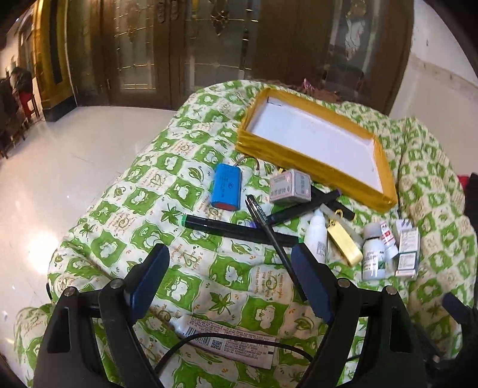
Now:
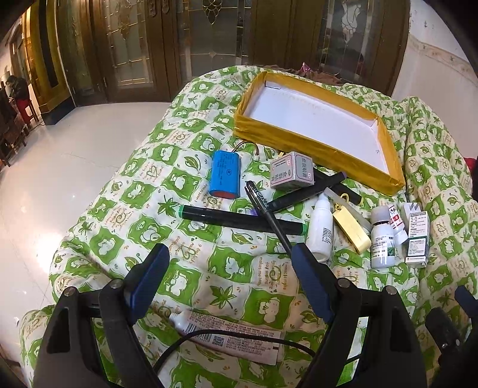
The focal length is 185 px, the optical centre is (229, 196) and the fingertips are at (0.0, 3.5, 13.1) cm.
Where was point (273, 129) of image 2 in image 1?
[274, 146]
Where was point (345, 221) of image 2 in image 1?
[339, 236]
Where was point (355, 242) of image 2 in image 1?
[348, 256]
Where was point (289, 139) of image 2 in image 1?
[289, 156]
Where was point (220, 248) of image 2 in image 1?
[221, 257]
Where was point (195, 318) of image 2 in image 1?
[195, 323]
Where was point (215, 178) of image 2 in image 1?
[217, 190]
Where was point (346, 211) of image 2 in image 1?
[340, 226]
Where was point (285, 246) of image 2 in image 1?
[281, 257]
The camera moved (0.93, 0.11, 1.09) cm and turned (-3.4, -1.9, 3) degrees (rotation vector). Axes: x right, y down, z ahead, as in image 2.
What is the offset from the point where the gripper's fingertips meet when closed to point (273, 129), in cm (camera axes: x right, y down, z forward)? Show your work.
In image 1: (274, 146)
Lens distortion: small
Corrected for the turn = (274, 146) rotated by (3.4, 1.9, -3) degrees = (278, 131)
Disparity in x = 278 - 273 = 5 px, too small to triangulate
Depth by eye: about 24.2 cm
Right of the camera: about 6.2 cm
Down from the camera: about -9.3 cm
From the fingertips = (right, down, depth) - fingertips = (6.2, -9.3, 24.2) - (0.0, 3.5, 13.1) = (6.2, -12.8, 11.1) cm
Between the fingers? no
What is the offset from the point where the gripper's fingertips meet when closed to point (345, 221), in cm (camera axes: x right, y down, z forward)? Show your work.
In image 1: (339, 236)
Lens distortion: too large to triangulate
Depth by eye: about 17.9 cm
Right of the camera: about 13.2 cm
Down from the camera: about 2.9 cm
From the fingertips = (right, down, depth) - fingertips = (13.2, 2.9, 17.9) - (0.0, 3.5, 13.1) = (13.2, -0.6, 4.8) cm
Between the fingers? no
